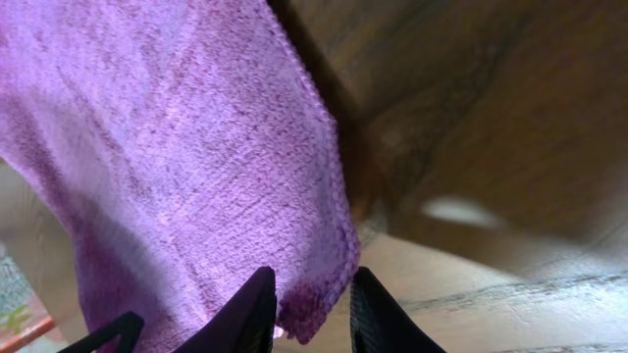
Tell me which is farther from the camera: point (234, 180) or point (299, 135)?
point (234, 180)

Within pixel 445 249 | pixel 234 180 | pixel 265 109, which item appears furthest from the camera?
pixel 234 180

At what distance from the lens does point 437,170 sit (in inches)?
3.44

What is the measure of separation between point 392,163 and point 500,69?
0.036 metres

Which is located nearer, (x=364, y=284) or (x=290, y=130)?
(x=364, y=284)

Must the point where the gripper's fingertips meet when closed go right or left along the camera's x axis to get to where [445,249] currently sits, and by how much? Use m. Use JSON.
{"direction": "right", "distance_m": 0.041}

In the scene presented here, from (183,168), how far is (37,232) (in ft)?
1.424

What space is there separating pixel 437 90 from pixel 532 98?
0.020m

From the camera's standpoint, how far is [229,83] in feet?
0.396

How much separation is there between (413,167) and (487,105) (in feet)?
0.081

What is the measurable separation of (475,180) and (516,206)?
0.011 meters

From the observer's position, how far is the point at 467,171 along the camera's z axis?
0.083m

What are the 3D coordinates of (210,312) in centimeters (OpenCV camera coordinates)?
(-5.8, 7.9, 18.3)

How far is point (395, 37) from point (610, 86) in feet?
0.148

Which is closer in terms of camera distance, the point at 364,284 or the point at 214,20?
the point at 364,284

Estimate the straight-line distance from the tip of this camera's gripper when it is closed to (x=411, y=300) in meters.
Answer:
0.039

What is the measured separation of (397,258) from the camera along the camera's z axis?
10.6 centimetres

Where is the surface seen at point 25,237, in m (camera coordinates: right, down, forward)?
(-0.461, 0.101, 0.508)

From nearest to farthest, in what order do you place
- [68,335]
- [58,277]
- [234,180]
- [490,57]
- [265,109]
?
1. [490,57]
2. [265,109]
3. [234,180]
4. [58,277]
5. [68,335]

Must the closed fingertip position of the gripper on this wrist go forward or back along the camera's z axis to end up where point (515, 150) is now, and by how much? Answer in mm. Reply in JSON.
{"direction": "back", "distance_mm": 20}

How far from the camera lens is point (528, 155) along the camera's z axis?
7.4 cm

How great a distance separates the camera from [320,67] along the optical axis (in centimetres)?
9.6

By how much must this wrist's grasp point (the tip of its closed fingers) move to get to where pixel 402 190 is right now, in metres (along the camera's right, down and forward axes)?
(0.028, -0.030, 0.001)

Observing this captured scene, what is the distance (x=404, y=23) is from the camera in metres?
0.078

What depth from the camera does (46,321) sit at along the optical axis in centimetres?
67.5

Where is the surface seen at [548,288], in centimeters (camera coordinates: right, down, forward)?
(6.2, 3.0, 8.2)

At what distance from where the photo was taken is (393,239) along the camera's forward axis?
104 millimetres
